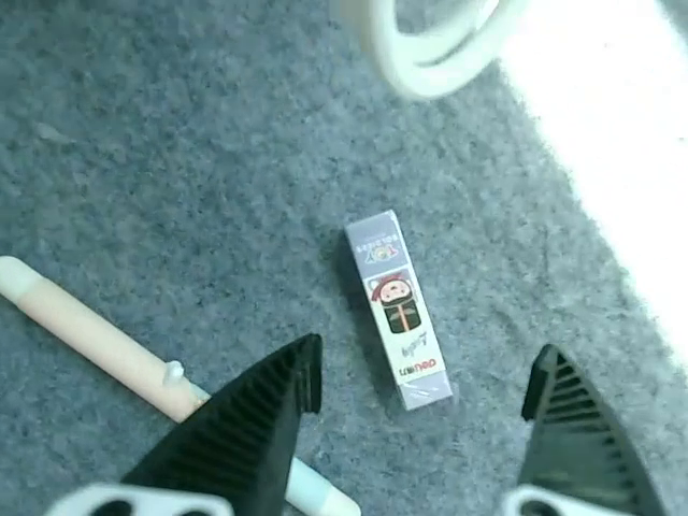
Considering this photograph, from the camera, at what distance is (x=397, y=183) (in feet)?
0.522

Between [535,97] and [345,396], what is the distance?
11.7cm

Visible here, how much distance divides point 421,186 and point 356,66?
0.145 ft

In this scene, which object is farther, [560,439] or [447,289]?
[447,289]

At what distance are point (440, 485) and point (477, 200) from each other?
0.318ft

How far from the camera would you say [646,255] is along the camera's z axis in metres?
0.162

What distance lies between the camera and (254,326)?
16.0 cm

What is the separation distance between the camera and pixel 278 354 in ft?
0.378

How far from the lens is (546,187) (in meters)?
0.160

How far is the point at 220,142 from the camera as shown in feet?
0.513

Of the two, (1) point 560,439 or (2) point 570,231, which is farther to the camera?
(2) point 570,231

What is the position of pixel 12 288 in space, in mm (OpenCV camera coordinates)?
(-105, 9, 149)

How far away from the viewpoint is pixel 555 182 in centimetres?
16.0

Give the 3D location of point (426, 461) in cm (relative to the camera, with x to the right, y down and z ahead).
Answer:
(2.4, 6.9, 16.4)

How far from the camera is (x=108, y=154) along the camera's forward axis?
0.510ft

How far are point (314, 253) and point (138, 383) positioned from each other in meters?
0.068

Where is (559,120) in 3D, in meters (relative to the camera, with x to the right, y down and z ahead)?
(0.067, -0.045, 0.159)

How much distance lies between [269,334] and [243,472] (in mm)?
80

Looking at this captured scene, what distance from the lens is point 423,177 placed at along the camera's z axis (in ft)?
0.522

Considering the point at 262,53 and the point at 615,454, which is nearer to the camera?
the point at 615,454
